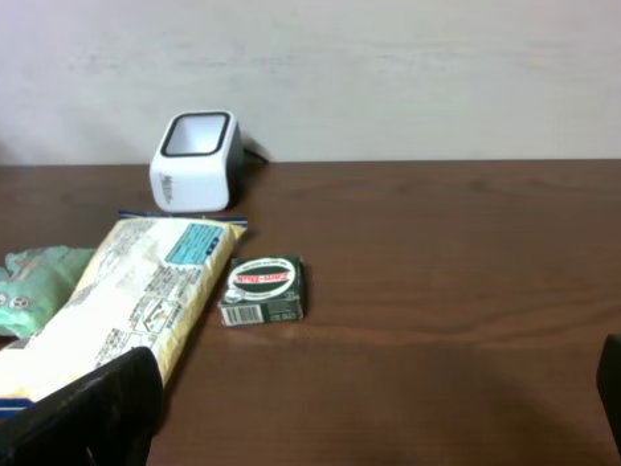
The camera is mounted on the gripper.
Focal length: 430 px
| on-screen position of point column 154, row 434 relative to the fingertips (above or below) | below |
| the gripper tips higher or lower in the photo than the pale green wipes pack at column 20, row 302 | lower |
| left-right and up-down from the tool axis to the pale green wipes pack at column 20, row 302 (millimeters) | left by 269; down by 117 |
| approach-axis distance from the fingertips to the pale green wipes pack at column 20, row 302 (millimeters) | 198 |
